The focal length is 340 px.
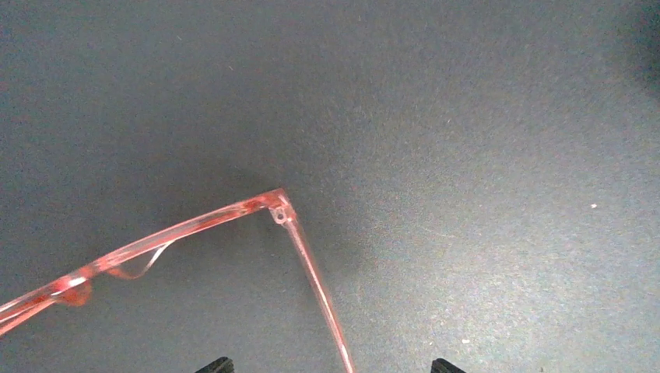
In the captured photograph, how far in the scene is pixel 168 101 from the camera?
13.9 centimetres

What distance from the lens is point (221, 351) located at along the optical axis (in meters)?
0.148

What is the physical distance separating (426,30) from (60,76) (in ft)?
0.498

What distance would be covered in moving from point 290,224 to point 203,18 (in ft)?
0.302

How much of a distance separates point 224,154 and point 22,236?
0.298ft

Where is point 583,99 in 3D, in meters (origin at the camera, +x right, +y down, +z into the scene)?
(0.110, -0.040, 0.148)

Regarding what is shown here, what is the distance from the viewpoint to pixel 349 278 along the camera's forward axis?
0.148 meters

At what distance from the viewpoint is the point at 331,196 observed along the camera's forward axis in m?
0.145

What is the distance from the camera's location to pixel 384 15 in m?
0.141

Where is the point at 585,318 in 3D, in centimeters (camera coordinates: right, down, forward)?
(11.7, 6.0, 15.5)

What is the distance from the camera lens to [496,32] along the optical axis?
0.471 ft

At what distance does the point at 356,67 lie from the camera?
142 millimetres

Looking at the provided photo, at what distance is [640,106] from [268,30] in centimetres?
16.7

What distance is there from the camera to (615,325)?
0.156m

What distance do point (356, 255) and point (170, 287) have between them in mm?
81

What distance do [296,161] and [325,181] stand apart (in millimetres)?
15

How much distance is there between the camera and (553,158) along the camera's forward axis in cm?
14.9

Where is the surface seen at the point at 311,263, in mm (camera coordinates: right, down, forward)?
(-9, 32, 147)
